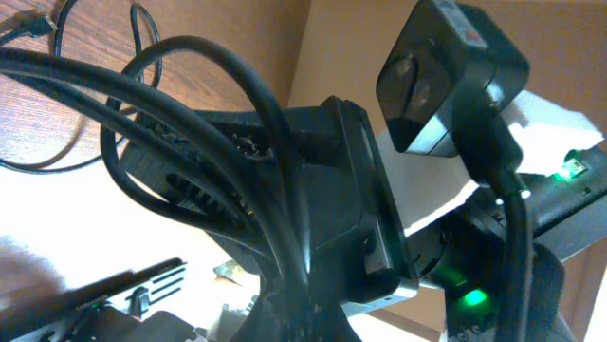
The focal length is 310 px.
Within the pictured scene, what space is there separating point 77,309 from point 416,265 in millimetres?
147

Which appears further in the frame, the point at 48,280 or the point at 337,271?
the point at 48,280

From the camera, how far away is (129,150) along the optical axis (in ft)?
0.33

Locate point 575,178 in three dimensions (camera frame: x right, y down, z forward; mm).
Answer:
(126, 3, 142)

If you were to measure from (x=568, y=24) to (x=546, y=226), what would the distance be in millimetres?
813

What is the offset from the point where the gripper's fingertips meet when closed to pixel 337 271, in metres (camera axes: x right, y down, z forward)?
(0.015, 0.008, 0.033)

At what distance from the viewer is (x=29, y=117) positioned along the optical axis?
0.31 m

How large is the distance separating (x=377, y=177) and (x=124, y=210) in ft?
1.41

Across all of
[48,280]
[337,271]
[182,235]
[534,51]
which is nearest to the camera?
[337,271]

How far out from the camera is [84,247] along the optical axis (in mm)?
398

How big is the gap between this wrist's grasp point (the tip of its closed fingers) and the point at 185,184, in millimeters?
53

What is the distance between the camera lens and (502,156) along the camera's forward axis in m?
0.09

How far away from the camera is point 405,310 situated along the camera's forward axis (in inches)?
30.78

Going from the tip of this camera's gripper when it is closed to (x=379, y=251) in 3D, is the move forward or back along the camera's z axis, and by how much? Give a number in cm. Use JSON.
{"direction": "forward", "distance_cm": 2.1}

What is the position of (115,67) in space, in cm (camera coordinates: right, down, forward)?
(-23.3, -12.8, 37.7)

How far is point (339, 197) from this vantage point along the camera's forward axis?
112 mm

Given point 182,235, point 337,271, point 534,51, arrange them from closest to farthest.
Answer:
point 337,271 < point 182,235 < point 534,51

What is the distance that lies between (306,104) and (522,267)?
0.83m

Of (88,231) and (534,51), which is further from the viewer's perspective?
(534,51)

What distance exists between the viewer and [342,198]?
4.41 inches

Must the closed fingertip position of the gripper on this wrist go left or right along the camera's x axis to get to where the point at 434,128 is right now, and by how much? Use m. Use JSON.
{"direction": "right", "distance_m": 0.045}

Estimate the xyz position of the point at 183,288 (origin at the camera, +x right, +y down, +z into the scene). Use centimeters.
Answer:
(-24.2, 23.4, 61.4)

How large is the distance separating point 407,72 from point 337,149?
0.133 ft

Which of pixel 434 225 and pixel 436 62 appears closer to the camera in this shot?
pixel 436 62

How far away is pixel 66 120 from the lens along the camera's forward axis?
0.34m

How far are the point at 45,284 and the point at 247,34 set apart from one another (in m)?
0.52

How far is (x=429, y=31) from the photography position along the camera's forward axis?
0.10 m
